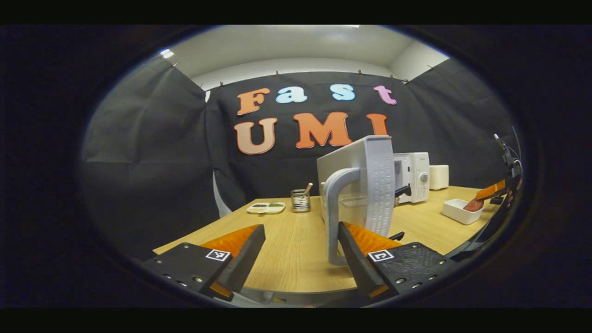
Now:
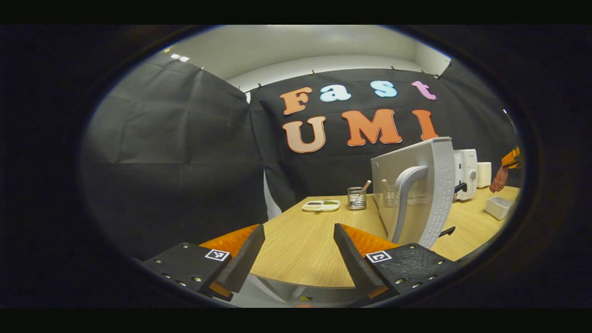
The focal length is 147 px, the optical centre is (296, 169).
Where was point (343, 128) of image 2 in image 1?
[294, 130]
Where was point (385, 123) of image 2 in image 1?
[336, 126]
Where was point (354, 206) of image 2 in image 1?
[299, 209]
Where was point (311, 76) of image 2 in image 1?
[274, 77]
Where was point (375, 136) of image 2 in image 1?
[324, 138]
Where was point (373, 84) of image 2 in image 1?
[332, 87]
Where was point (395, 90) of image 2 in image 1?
[353, 94]
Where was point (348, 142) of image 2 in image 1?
[297, 144]
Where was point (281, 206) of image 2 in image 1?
[231, 208]
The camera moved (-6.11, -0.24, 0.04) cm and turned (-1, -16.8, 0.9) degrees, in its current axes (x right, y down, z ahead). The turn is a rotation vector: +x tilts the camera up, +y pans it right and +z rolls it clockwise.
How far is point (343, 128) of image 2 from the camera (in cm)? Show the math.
In image 1: (294, 130)
Lens distortion: too large to triangulate
Estimated depth ≈ 92.7 cm
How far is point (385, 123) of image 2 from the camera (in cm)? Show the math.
In image 1: (336, 126)
Lens distortion: too large to triangulate
Estimated depth ≈ 80.9 cm
